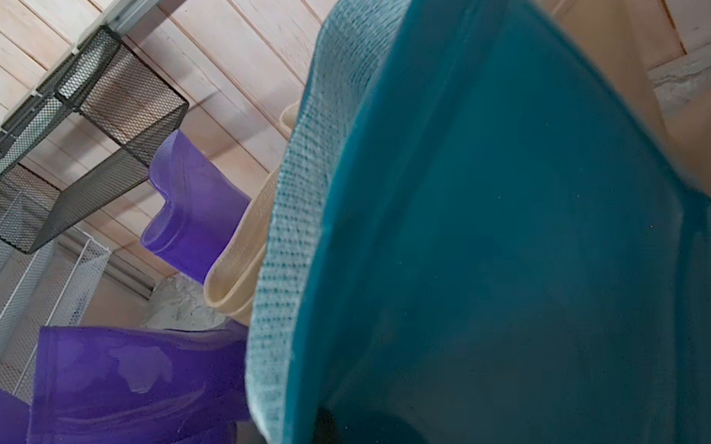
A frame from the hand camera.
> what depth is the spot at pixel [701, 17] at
50.8 centimeters.
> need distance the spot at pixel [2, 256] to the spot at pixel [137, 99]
32.7 centimeters.
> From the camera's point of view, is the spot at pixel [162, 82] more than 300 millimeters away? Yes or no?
Yes.
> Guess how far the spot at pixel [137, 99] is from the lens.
66.3 centimeters.
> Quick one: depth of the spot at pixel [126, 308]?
91.9 centimeters.
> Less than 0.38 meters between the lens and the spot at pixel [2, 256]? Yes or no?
No.
